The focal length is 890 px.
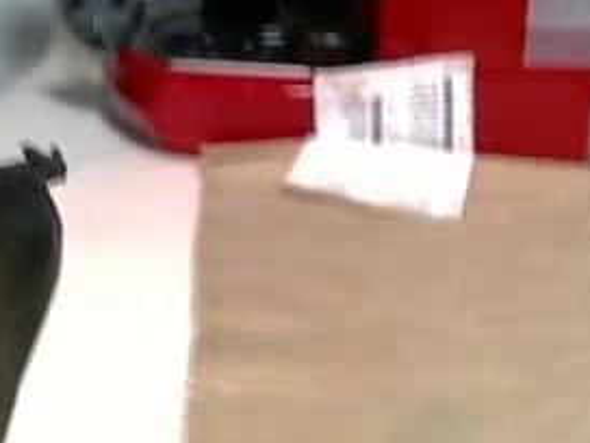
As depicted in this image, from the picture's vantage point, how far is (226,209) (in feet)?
1.14

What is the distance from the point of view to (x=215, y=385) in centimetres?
23.7

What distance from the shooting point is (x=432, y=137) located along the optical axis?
1.318ft

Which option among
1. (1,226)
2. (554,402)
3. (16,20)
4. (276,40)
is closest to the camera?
(1,226)

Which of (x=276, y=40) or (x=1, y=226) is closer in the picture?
(x=1, y=226)

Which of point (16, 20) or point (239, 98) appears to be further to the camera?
point (16, 20)

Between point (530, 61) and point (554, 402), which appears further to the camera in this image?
point (530, 61)

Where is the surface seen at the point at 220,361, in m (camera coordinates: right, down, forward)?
(-0.021, 0.038, 0.248)

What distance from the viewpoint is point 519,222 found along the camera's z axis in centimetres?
35.2

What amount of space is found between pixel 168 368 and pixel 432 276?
0.10m

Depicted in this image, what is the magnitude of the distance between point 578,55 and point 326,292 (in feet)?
0.63

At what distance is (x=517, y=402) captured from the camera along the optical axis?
9.37 inches

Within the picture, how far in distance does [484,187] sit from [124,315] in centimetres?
17.9

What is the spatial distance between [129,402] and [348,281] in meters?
0.10

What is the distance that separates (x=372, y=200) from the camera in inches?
14.20

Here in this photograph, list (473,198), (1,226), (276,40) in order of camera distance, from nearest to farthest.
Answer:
(1,226) < (473,198) < (276,40)

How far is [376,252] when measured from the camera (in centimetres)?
32.0

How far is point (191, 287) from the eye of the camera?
29.0cm

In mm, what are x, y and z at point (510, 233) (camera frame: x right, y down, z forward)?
(82, 4, 343)

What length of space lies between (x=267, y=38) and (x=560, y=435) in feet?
0.96

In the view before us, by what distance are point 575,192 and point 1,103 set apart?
12.05 inches

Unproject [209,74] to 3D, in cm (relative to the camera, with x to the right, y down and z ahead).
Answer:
(-4.1, -6.8, 40.6)

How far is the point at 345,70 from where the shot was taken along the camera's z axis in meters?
0.40
